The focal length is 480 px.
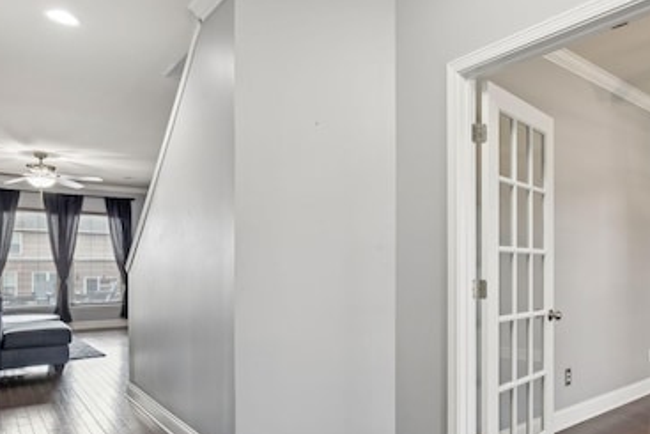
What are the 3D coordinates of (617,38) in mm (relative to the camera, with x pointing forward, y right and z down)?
(3193, 2051, -1242)

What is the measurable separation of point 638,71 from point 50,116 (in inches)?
238

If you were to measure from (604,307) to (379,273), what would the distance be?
2.40 meters

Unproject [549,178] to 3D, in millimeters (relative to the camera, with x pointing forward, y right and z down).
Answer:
(2750, 1376, -234)

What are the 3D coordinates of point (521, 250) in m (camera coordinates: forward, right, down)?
(2.49, 1.10, 0.19)

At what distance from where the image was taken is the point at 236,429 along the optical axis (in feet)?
8.76

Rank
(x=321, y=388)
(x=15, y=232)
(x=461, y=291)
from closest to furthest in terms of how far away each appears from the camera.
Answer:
1. (x=461, y=291)
2. (x=321, y=388)
3. (x=15, y=232)

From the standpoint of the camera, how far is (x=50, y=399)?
4803 mm

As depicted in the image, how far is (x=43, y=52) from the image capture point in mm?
4288

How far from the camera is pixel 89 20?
12.1 feet

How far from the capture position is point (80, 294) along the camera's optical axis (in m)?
10.4

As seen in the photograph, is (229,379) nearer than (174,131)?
Yes

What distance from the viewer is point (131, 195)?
10872 mm

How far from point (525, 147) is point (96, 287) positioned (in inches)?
396

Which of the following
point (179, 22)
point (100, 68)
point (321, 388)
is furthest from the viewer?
point (100, 68)

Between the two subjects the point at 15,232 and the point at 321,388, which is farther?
the point at 15,232

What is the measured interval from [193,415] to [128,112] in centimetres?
373

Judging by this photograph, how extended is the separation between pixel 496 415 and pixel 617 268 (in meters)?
2.48

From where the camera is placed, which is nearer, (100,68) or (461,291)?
(461,291)

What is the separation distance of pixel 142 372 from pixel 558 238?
3814mm

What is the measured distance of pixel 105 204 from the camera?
1083cm

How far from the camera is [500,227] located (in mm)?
2411

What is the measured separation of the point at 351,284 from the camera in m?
2.59
